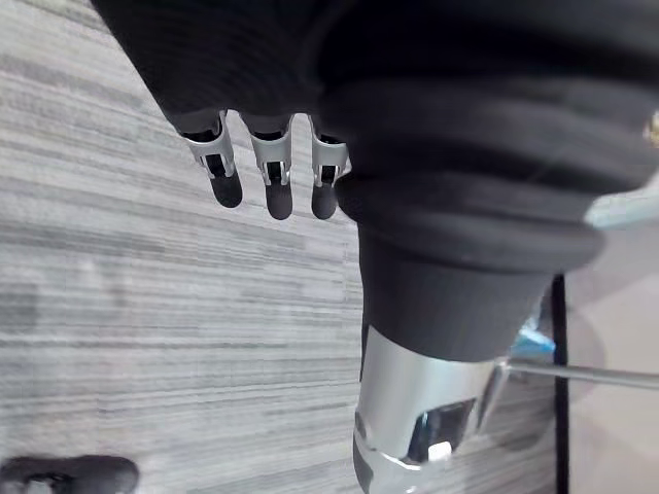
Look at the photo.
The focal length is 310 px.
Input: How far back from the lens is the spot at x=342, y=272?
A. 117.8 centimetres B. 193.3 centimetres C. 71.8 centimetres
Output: C.
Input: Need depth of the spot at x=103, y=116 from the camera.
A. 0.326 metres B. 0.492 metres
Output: B.
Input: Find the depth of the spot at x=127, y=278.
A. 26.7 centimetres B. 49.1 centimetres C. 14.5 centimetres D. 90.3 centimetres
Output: B.
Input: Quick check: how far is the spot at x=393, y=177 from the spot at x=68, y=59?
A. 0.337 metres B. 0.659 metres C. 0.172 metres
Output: B.
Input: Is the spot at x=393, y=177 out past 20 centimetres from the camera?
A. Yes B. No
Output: B.
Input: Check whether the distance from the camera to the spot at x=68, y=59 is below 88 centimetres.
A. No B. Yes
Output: B.
